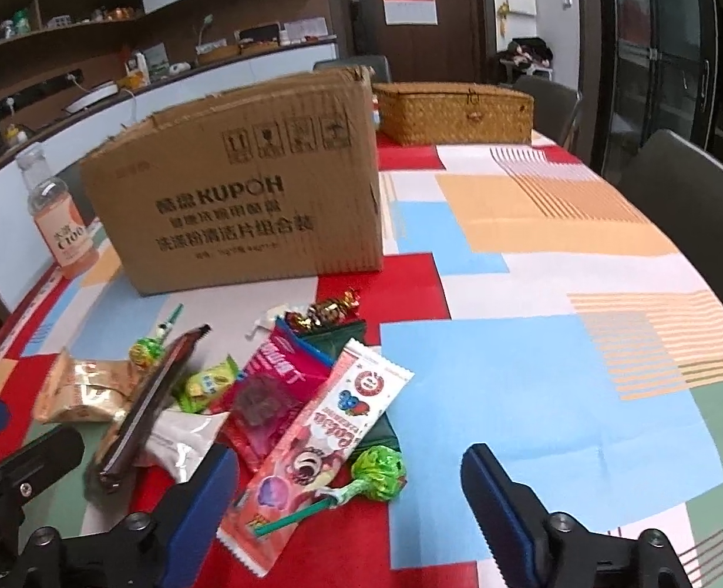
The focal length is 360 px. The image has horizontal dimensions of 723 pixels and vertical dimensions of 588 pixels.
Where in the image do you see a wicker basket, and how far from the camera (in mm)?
(456, 111), 525 mm

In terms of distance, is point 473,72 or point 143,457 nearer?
point 143,457

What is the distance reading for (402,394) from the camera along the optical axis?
0.20 meters

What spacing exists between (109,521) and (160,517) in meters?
0.15

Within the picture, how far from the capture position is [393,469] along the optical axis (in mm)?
145

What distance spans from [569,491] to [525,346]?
0.330ft

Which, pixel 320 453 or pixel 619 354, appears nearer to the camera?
pixel 320 453

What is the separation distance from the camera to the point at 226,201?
0.24 metres

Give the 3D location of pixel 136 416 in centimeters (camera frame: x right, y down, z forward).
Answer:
(-11.8, 6.0, 15.5)

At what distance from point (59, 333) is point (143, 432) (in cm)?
25.3

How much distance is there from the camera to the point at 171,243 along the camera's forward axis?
0.876ft

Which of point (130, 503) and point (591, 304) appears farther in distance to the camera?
point (591, 304)

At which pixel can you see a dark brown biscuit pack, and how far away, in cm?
(151, 402), 16.4 cm

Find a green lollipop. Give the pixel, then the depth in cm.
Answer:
(377, 473), 14.4 cm

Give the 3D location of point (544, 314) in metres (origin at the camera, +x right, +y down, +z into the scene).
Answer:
(0.134, 0.011, 0.242)

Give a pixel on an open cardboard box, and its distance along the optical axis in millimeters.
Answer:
(239, 190), 240 millimeters

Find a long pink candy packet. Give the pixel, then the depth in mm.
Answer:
(321, 443), 160 mm

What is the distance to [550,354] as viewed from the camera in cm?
21.3

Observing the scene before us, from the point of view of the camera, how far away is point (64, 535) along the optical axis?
130mm

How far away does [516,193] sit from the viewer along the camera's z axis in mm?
400

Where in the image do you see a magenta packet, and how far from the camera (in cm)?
(280, 390), 17.5 cm

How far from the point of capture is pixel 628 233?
1.069ft

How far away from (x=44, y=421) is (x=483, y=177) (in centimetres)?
51.7
